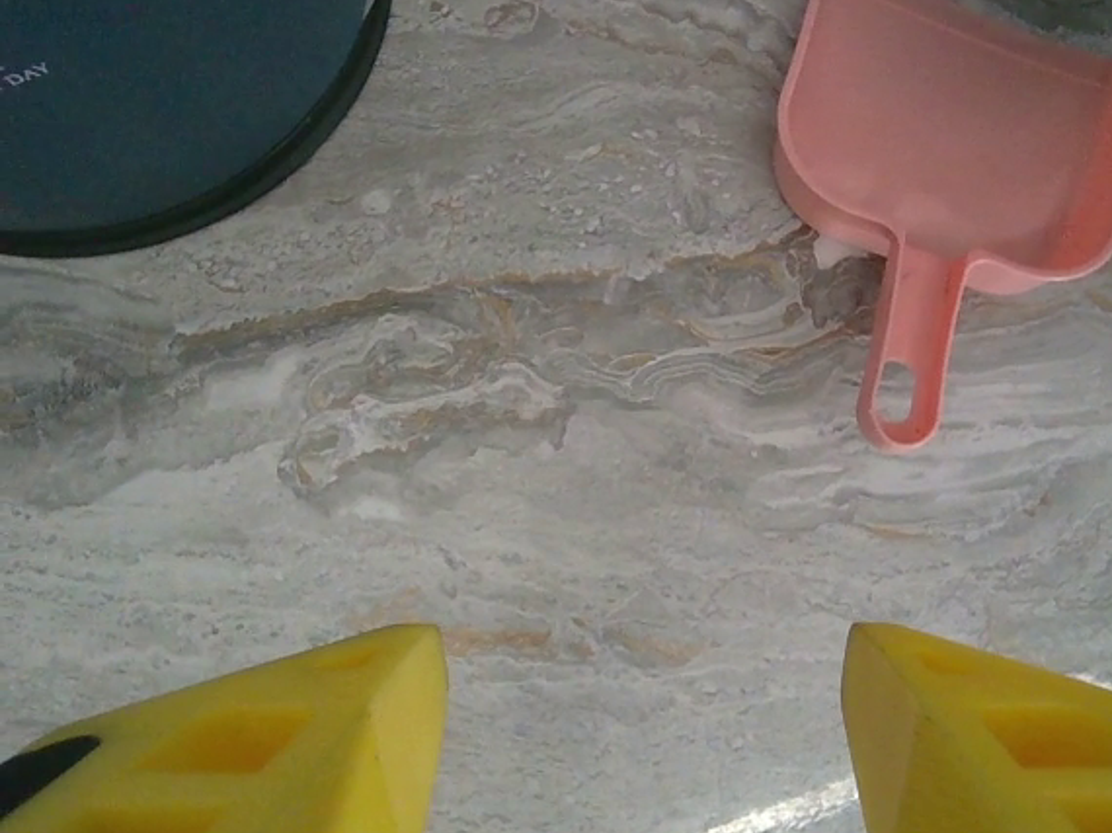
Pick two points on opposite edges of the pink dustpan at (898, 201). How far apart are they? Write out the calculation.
True size ≈ 12.6 cm
Endpoints: (775, 165), (1104, 262)
Size in the image = √((1104 - 775)² + (262 - 165)²) = 343 px
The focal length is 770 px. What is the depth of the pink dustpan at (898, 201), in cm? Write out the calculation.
Depth = focal length · true size / size in the image = 770 · 12.6 / 343 = 28.3 cm
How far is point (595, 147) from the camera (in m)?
0.30
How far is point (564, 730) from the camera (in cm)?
26.6
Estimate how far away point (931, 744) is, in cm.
6.7
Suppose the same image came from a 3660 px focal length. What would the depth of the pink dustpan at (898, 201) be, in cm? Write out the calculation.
Depth = focal length · true size / size in the image = 3660 · 12.6 / 343 = 134.4 cm
